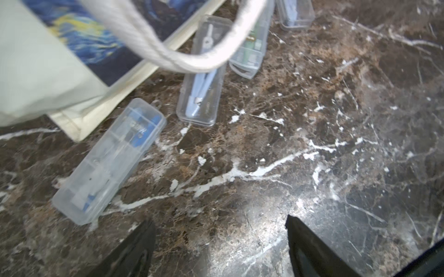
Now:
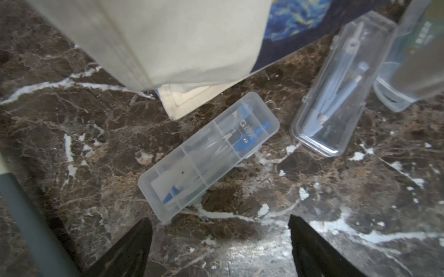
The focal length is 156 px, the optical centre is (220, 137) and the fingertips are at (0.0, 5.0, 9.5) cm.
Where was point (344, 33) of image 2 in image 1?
[199, 35]
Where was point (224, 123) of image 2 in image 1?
[120, 129]
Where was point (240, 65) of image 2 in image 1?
[87, 85]
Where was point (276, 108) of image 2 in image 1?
[165, 104]
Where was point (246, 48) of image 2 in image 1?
[77, 73]
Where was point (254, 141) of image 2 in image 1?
[146, 134]
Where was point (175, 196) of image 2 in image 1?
[92, 202]
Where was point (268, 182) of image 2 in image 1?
[172, 162]
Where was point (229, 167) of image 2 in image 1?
[134, 161]
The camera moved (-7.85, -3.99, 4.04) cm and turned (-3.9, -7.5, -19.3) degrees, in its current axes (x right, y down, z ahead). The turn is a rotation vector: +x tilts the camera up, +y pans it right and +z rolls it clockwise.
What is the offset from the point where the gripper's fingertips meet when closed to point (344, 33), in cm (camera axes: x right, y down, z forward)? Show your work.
Match in image 1: (199, 35)
Lens distortion: small
Without the rotation = (199, 35) rotated by (3.9, 7.5, 19.3) degrees = (257, 21)
Disparity in x = 257 − 344 = -87 px
Pixels from centre = 257 − 220 = 37 px
Depth = (focal length × move right − pixels from centre × move ahead) ÷ disparity = (156 × (-7.85) − 37 × 4.04) ÷ (-87) = (-1224.6 − 149.48) ÷ (-87) = -1374.08 ÷ (-87) = 15.8 cm
Right of the camera ≈ 12.7 cm
Down from the camera ≈ -10.0 cm
Offset = (right, down, depth) − fingertips = (12.7, -10.0, 15.8) − (0.0, 5.0, 9.5) = (12.7, -15.0, 6.3) cm
Would closing now pinch that exact spot? no
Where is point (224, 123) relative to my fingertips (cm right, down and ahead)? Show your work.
Match in image 1: (120, 129)
Lens distortion: small
Without the rotation = (120, 129) rotated by (3.9, 7.5, 19.3) degrees = (155, 92)
Disparity in x = 155 − 224 = -69 px
Pixels from centre = 155 − 220 = -65 px
Depth = (focal length × move right − pixels from centre × move ahead) ÷ disparity = (156 × (-7.85) − (-65) × 4.04) ÷ (-69) = (-1224.6 − (-262.6)) ÷ (-69) = -962 ÷ (-69) = 13.9 cm
Right of the camera = (x − centre x) × depth ÷ focal length = (224 − 220) × 13.9 ÷ 156 = 0.4 cm
Down from the camera = (y − centre y) × depth ÷ focal length = (123 − 137) × 13.9 ÷ 156 = -1.2 cm
Offset = (right, down, depth) − fingertips = (0.4, -1.2, 13.9) − (0.0, 5.0, 9.5) = (0.4, -6.2, 4.4) cm
Would closing now pinch that exact spot? no
